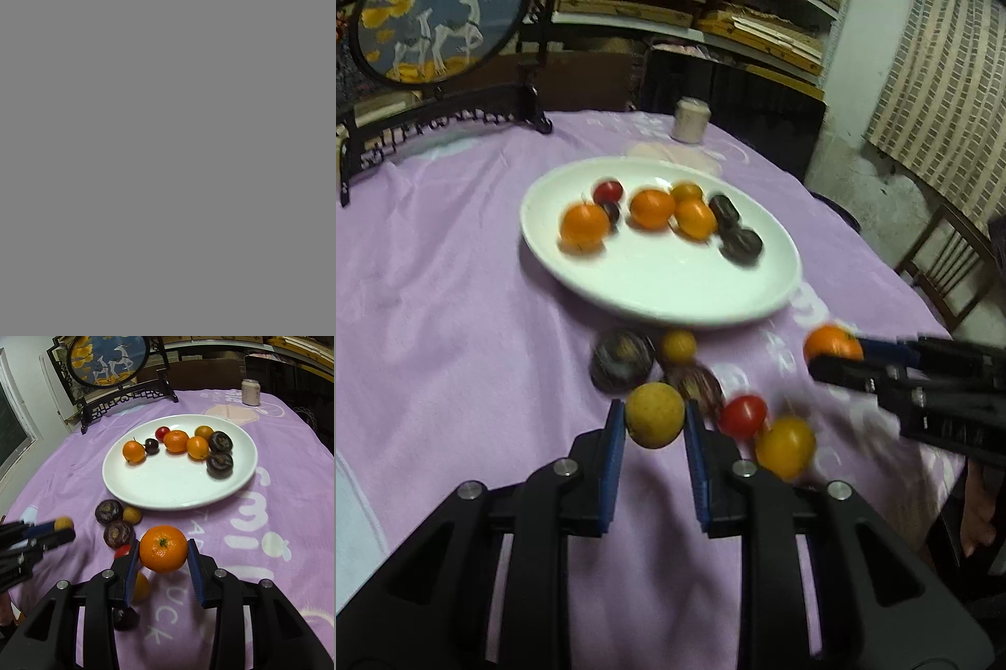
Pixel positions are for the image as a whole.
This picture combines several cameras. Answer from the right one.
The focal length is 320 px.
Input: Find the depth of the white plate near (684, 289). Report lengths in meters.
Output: 0.252 meters
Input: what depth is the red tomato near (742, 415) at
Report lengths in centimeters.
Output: 17.3 centimeters
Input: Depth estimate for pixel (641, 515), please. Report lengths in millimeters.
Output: 143 millimeters
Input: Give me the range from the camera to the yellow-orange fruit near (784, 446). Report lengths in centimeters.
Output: 16.1 centimeters
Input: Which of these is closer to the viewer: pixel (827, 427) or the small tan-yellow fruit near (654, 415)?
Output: The small tan-yellow fruit near (654, 415)
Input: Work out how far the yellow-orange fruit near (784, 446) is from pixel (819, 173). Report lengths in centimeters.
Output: 182.0 centimeters
